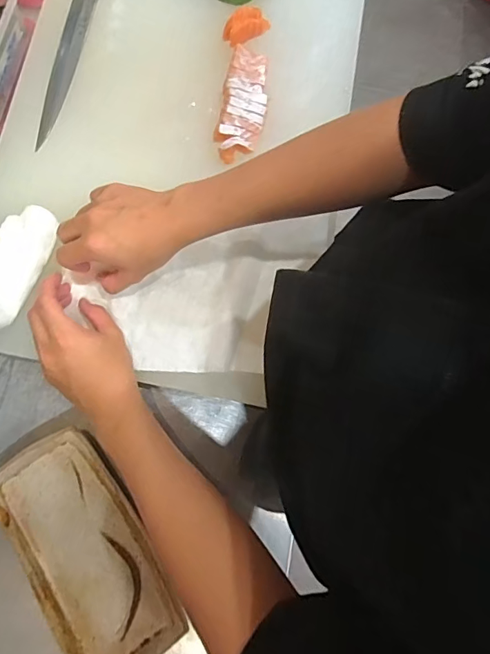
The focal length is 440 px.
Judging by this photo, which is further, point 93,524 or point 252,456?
point 252,456

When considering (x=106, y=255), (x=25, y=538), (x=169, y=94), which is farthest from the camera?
(x=169, y=94)

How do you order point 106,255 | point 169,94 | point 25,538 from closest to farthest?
point 106,255
point 25,538
point 169,94

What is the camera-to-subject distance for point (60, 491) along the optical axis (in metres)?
0.45

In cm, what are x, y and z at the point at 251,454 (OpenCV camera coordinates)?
(0.0, 12.9, 50.7)

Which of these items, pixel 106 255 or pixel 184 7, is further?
pixel 184 7

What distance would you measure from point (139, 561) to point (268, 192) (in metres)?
0.37

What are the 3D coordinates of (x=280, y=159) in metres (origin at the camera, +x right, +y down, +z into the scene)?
(0.027, -0.142, 0.355)

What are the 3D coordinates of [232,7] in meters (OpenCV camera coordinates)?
(-0.017, -0.402, 0.495)

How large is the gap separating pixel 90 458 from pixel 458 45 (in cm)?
184.6

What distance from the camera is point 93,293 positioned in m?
0.45

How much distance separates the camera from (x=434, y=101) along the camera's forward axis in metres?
0.31

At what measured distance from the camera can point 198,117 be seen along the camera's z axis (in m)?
0.48

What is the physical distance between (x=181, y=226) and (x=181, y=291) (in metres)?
0.10

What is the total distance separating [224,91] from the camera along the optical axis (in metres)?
0.47

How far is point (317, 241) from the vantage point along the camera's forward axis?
485 mm

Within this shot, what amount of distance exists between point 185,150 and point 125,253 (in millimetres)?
173

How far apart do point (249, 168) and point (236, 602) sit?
1.062 ft

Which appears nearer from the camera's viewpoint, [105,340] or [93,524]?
[105,340]

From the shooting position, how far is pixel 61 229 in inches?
15.87

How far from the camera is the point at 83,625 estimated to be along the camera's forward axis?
0.45 m

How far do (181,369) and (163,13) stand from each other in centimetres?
43.3

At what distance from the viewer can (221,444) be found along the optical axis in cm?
48.6
